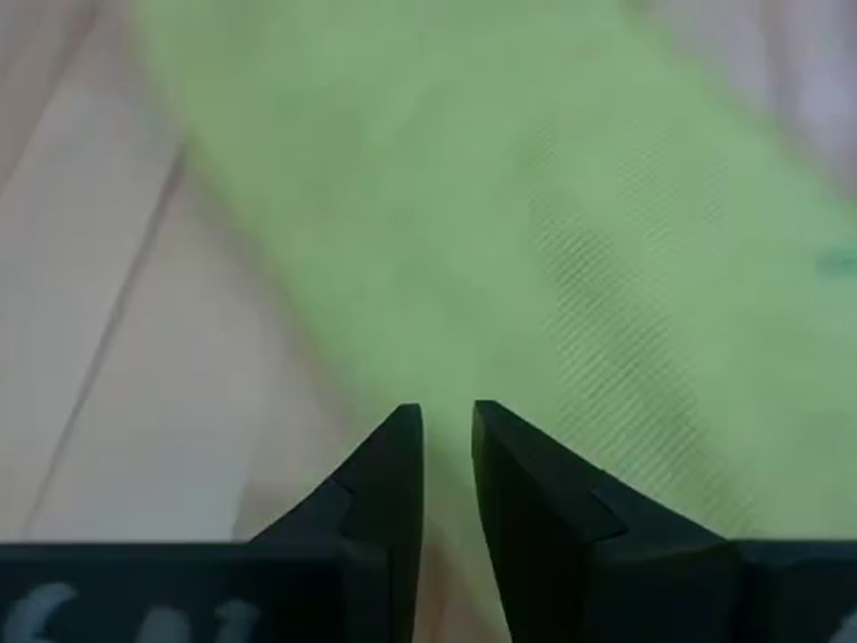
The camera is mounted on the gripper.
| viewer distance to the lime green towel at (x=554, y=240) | 6 inches |
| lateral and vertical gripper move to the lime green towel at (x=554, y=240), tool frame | 1 inch right; 1 inch up |
